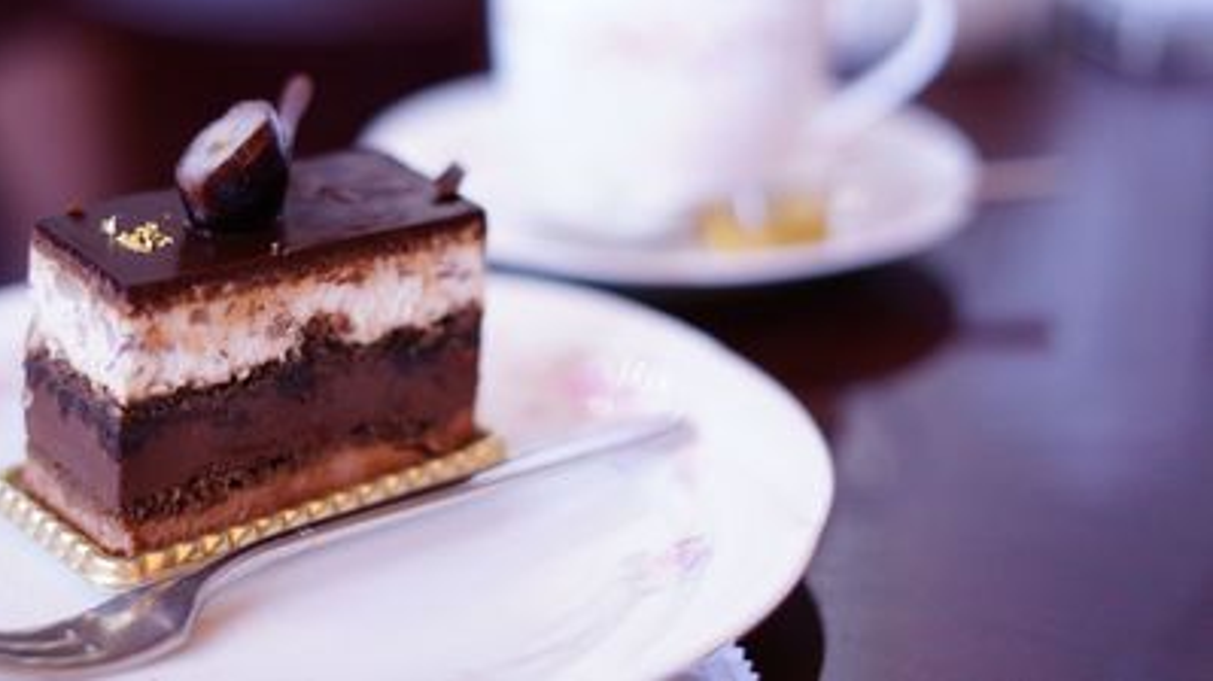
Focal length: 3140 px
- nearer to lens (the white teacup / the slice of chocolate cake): the slice of chocolate cake
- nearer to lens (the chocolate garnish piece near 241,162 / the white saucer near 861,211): the chocolate garnish piece
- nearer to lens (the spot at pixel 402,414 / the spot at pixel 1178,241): the spot at pixel 402,414
